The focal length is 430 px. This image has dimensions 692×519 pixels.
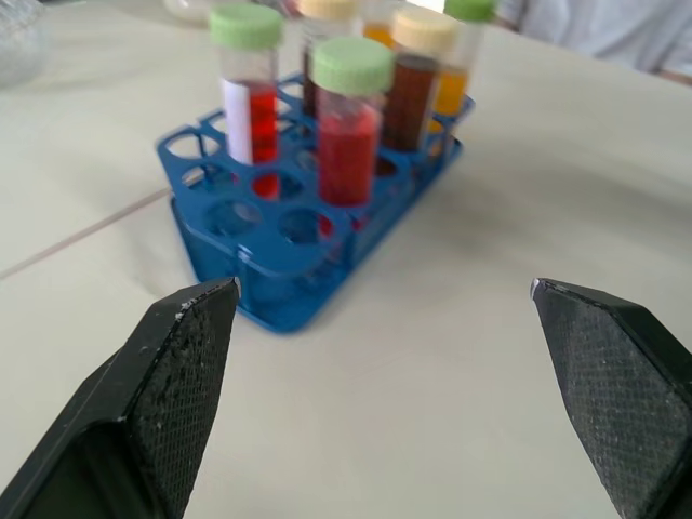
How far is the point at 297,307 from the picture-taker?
22.7cm

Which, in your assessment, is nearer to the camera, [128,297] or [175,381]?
[175,381]

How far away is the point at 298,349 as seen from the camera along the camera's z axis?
0.698ft

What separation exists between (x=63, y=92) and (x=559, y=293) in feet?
1.460

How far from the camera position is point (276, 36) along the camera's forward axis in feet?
0.664

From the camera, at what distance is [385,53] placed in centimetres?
20.3

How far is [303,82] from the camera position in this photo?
283 millimetres

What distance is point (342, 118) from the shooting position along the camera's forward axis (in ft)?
0.664

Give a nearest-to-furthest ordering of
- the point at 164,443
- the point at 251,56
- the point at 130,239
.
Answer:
1. the point at 164,443
2. the point at 251,56
3. the point at 130,239

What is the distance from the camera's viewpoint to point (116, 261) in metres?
0.246

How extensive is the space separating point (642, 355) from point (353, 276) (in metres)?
0.192

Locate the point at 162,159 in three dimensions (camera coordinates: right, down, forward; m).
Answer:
(-0.108, -0.060, 0.254)

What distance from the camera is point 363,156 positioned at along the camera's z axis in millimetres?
217

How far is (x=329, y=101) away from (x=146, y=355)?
6.44 inches

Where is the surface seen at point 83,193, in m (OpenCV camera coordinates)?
(-0.174, -0.046, 0.286)

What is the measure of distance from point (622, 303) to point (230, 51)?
194 mm

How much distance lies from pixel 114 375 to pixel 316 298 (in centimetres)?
17.3

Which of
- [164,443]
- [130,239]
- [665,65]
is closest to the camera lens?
[164,443]

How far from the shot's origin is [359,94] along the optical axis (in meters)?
0.195

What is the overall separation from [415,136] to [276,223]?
0.104 meters

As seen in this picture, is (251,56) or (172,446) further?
(251,56)

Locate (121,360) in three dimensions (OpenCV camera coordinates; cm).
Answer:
(-3.3, 1.4, 6.3)
